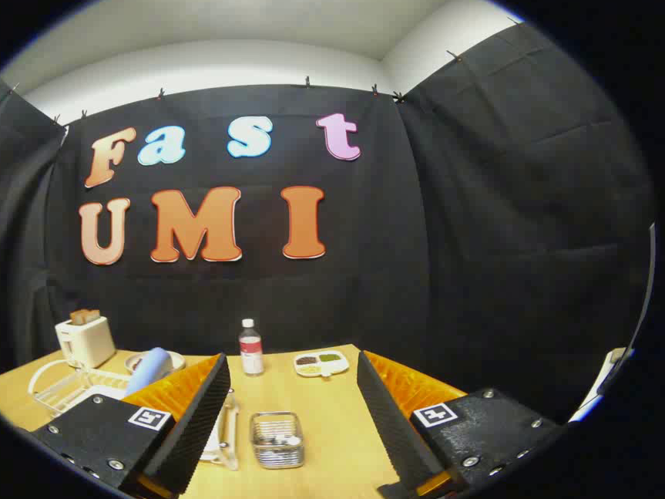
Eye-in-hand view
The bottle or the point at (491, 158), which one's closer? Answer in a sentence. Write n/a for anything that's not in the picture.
Depth-wise, of the point at (491, 158) and the bottle, the nearer is the bottle.
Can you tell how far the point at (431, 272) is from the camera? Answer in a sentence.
Seen from the camera, the point at (431, 272) lies at a depth of 952 millimetres.
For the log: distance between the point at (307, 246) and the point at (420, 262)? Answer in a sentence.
The actual distance between the point at (307, 246) and the point at (420, 262) is close to 438 millimetres.
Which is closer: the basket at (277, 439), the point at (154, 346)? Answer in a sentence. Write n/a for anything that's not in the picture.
Between the basket at (277, 439) and the point at (154, 346), the one more in the foreground is the basket at (277, 439).
